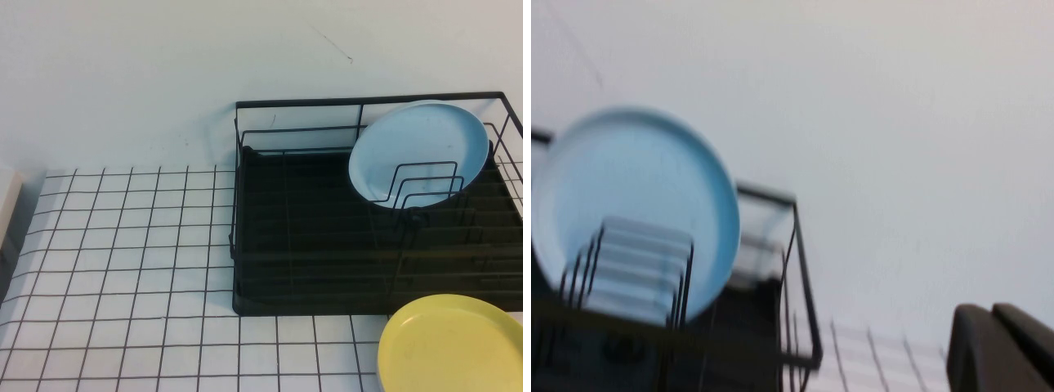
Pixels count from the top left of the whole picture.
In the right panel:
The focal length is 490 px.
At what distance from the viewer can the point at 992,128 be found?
1.592 feet

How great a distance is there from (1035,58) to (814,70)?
20.7 centimetres

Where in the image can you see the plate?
(629, 204)

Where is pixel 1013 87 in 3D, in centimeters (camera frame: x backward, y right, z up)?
(-47.3, 21.5, 10.8)

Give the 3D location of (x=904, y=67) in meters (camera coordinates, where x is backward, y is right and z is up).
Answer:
(-0.465, 0.111, 0.126)

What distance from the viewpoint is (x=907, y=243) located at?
525mm

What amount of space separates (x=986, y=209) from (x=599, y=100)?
1.306 ft

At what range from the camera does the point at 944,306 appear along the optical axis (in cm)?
54.9

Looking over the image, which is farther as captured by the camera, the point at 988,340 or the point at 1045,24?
the point at 1045,24

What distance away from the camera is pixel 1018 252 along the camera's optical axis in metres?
0.529

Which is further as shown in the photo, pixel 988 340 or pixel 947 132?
pixel 947 132

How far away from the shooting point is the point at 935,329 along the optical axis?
1.830 ft

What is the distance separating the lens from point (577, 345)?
1.376 feet

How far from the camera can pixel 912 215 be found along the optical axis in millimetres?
515

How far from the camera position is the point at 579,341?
0.424 m

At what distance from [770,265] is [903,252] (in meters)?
0.143

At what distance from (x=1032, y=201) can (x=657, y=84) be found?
1.284ft

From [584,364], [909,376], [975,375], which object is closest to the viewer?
[975,375]
